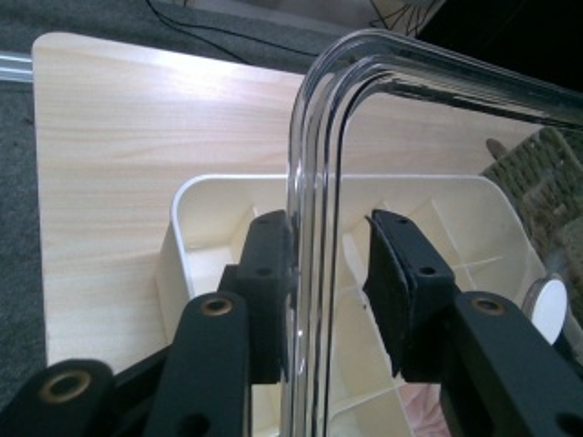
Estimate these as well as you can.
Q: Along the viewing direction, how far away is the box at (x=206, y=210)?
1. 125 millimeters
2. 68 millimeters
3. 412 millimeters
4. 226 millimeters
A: 4
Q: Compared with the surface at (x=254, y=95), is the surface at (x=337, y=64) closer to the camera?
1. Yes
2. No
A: 1
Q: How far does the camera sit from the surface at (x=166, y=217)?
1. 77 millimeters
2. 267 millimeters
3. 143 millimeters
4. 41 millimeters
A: 2
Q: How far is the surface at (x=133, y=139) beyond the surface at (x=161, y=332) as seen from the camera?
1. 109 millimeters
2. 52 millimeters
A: 2
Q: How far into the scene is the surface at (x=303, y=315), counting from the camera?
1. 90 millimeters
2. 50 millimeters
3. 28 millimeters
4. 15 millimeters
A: 1
